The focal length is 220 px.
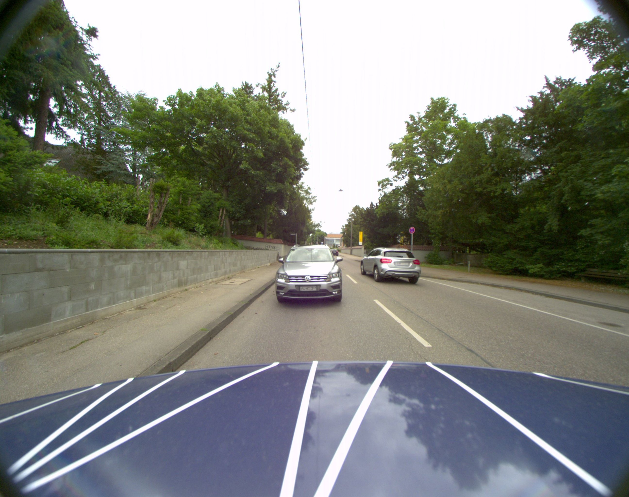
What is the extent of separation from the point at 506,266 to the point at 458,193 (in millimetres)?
5206

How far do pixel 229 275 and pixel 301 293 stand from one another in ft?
19.0

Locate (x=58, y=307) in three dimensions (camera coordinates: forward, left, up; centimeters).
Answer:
(334, 389, -86)

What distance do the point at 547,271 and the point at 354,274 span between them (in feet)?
31.6

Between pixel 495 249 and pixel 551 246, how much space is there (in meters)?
2.43

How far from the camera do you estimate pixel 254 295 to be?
7118 mm

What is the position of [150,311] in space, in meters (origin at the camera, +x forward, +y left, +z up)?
(5.03, 3.76, -1.38)

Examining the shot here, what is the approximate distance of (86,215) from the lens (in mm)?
7228

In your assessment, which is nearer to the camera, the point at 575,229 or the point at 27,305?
the point at 27,305

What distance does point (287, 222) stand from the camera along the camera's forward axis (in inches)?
1018

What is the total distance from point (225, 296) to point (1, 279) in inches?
174

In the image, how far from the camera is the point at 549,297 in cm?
781

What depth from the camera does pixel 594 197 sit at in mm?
8577

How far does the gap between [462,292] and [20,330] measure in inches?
439

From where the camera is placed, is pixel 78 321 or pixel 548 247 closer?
pixel 78 321

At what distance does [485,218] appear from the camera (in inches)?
512

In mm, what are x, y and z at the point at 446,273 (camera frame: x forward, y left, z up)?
(14975, -8870, -1503)

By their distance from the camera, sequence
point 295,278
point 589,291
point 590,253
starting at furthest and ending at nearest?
point 590,253 → point 589,291 → point 295,278

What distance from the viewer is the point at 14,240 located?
428 centimetres

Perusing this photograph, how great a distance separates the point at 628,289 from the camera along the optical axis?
8.94 metres

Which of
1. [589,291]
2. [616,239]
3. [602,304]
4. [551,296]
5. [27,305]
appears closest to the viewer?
[27,305]

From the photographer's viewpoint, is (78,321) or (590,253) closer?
(78,321)

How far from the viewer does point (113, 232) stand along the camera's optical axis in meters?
6.98
